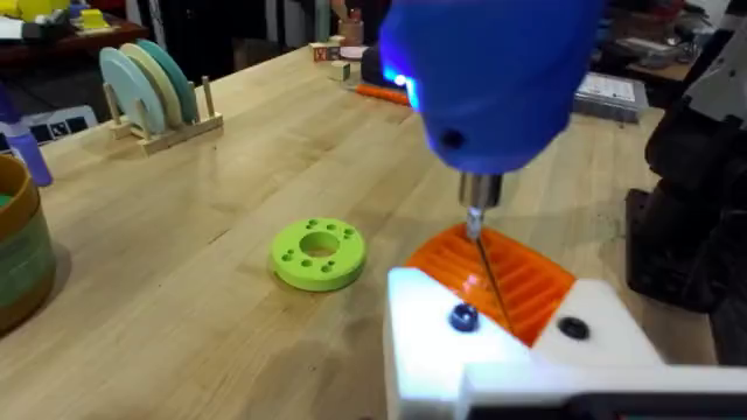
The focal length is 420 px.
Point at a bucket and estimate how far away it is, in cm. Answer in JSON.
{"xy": [27, 256], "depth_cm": 31.8}
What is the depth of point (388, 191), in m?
0.522
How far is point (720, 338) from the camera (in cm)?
36.9
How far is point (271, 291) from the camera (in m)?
0.377
